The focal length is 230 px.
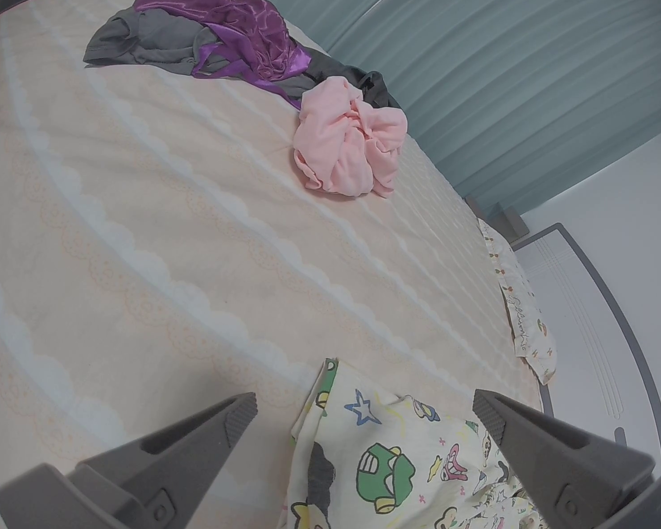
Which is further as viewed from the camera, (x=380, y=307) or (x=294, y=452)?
(x=380, y=307)

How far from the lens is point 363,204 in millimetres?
303

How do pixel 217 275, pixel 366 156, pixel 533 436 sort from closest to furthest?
pixel 533 436, pixel 217 275, pixel 366 156

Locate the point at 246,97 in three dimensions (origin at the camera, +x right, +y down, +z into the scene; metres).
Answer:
(-0.114, -0.217, 0.264)

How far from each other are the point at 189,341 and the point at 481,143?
162.7cm

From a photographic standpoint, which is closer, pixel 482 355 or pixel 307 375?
pixel 307 375

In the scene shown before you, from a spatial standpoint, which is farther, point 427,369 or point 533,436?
point 427,369

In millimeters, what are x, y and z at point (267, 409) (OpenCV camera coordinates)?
(-38, 82, 117)

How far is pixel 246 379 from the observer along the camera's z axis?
12.0 cm

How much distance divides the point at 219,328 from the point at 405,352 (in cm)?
17.1

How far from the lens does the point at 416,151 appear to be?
88.0 centimetres

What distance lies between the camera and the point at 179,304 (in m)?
0.12

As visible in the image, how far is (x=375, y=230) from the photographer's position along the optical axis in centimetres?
28.9

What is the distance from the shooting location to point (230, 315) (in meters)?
0.13

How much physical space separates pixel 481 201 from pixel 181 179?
1754 mm

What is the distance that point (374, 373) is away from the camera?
176 mm

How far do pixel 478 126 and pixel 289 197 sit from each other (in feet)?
4.80

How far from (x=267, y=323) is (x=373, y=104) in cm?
39.1

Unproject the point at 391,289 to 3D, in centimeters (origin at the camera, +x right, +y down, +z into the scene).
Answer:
(6.7, 2.8, 24.8)

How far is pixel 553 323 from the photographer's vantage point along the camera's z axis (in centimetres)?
73.7

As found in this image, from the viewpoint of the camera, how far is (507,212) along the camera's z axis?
1.33m

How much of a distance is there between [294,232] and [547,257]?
1431 mm

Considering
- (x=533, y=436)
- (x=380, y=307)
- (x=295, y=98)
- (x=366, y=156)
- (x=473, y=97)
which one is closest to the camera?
(x=533, y=436)
